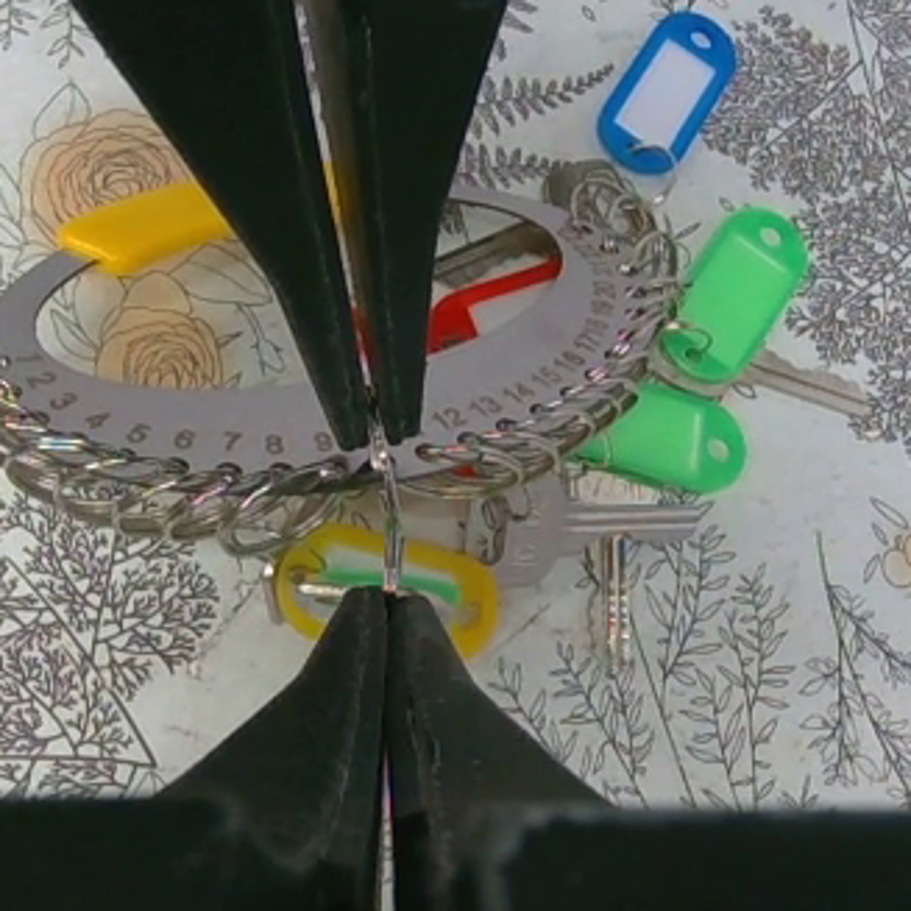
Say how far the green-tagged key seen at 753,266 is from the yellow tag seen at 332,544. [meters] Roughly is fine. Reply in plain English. Straight-line distance, the green-tagged key seen at 753,266 to the yellow tag seen at 332,544: 0.12 meters.
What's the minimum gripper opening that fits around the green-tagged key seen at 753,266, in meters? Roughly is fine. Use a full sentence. To fit around the green-tagged key seen at 753,266, the fingers should spread 0.02 meters.
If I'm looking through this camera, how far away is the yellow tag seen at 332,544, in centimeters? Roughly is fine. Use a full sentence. The range from the camera to the yellow tag seen at 332,544 is 19 centimeters.
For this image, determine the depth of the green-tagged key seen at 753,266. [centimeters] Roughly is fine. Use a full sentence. The camera sees the green-tagged key seen at 753,266 at a depth of 25 centimeters.
